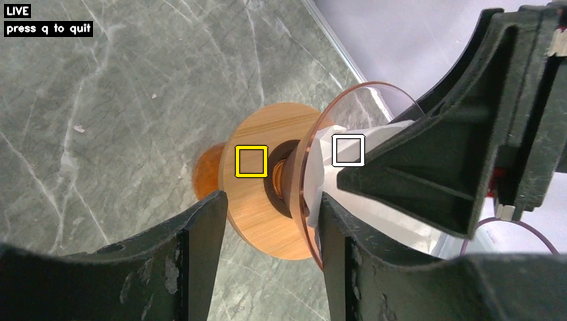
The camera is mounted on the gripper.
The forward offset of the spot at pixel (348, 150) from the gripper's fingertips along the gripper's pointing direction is 1.1 centimeters.
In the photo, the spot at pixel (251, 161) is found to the left of the gripper.
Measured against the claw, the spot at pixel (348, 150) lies right.
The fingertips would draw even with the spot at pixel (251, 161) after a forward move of 4.8 centimeters.
